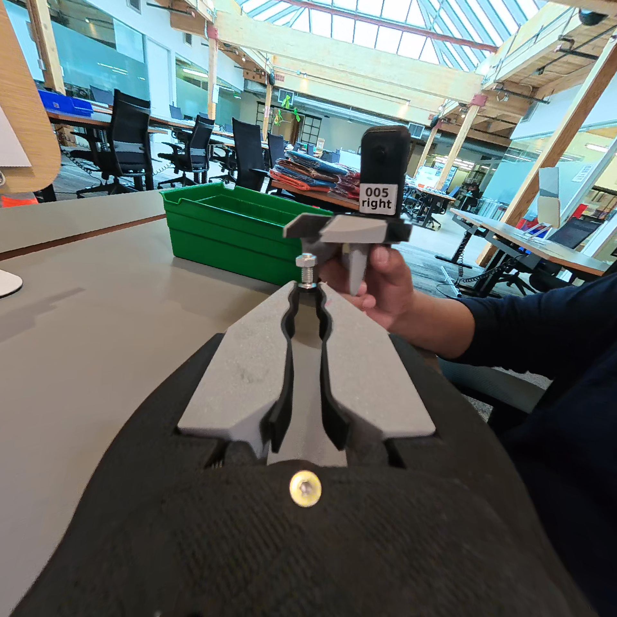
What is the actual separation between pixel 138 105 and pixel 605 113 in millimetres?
6360

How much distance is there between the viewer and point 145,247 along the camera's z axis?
44.6cm

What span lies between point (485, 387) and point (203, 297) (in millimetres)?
473

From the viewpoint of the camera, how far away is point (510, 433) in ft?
1.090

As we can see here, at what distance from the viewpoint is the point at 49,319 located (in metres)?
0.264

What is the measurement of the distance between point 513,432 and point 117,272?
56.9 cm

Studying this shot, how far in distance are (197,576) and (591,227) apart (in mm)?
4127

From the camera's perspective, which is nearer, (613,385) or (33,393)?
(33,393)

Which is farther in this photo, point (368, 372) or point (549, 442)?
point (549, 442)

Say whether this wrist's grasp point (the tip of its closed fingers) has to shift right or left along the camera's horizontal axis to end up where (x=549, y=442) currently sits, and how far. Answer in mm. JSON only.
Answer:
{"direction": "right", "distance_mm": 259}

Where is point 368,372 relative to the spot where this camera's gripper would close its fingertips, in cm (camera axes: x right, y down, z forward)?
(1.9, 3.4, -7.3)

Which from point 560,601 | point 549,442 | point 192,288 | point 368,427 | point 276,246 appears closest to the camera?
point 560,601

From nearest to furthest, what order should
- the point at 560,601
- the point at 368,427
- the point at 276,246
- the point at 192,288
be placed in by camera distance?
the point at 560,601 < the point at 368,427 < the point at 192,288 < the point at 276,246

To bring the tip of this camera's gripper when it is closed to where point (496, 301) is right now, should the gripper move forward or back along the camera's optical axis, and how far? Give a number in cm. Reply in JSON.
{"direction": "forward", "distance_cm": 22.4}

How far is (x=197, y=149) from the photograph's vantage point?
3.473 metres

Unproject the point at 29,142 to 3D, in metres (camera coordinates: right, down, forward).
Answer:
(-0.270, -0.161, 0.251)

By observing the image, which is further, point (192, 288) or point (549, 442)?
point (192, 288)

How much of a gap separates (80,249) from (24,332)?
200 mm

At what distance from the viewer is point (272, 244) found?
395mm

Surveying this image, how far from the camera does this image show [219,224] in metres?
0.392

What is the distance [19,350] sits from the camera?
228 mm

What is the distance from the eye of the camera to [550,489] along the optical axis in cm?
25.2

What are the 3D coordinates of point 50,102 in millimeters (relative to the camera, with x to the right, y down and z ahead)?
(-2080, -1659, 2090)

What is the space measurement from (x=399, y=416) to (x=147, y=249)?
49.6cm

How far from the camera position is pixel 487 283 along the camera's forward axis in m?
2.796

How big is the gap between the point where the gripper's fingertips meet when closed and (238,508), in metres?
0.118

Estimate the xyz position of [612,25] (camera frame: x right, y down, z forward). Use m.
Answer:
(3.921, -3.656, 3.341)
